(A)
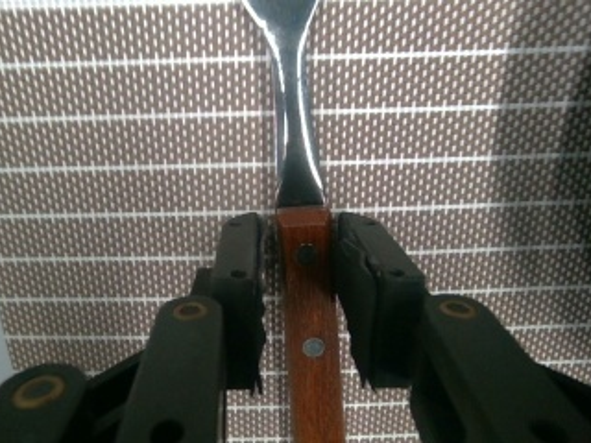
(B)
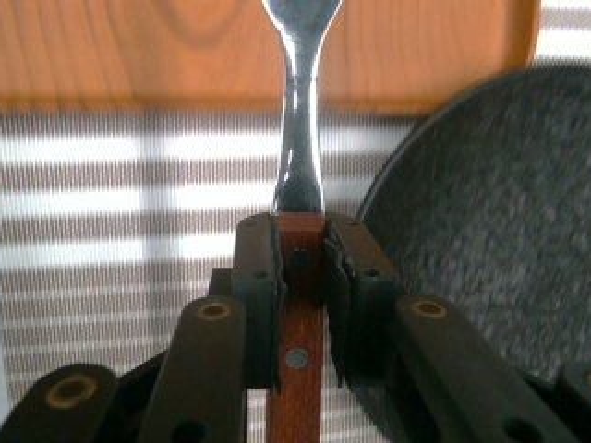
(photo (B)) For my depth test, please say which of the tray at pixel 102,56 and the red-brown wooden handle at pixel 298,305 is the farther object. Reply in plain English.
The tray, by depth.
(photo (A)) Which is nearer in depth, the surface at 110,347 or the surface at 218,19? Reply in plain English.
The nearer one is the surface at 218,19.
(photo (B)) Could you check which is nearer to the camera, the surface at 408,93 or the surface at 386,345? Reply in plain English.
That's the surface at 386,345.
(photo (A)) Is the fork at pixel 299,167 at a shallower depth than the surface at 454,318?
No
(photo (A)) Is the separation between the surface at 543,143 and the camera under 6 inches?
Yes
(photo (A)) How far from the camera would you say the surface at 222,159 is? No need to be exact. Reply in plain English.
4 inches.
